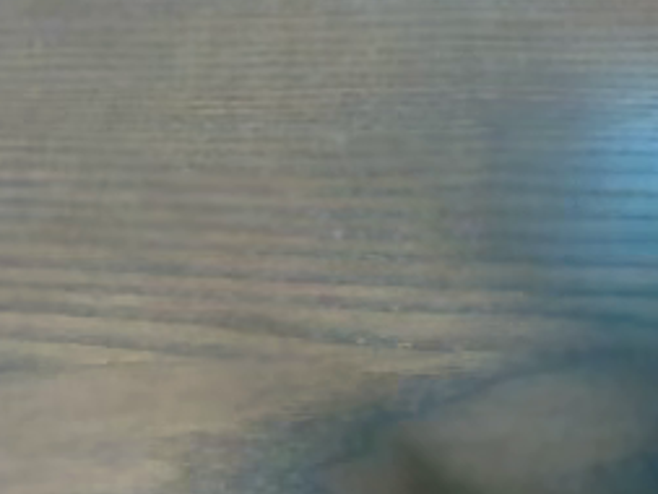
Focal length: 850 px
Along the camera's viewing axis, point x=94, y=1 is 11 inches out.
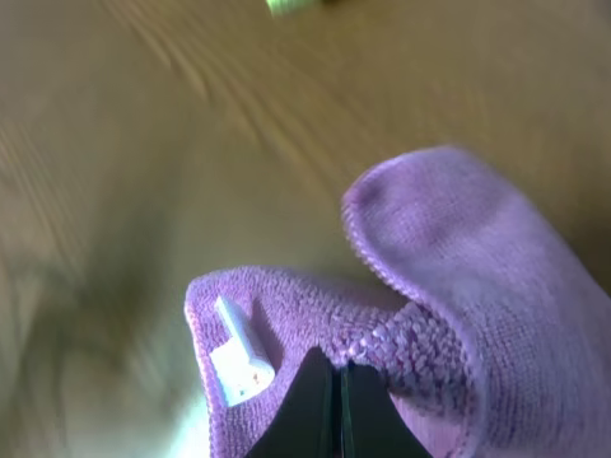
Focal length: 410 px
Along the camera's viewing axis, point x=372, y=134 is 12 inches out.
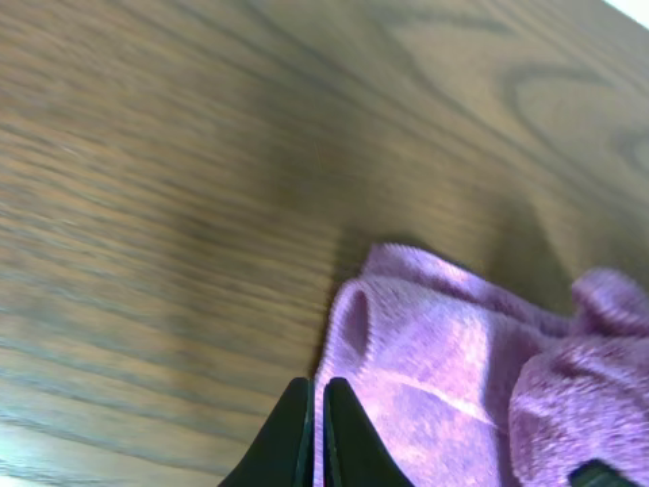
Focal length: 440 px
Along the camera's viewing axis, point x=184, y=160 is 7 inches out.
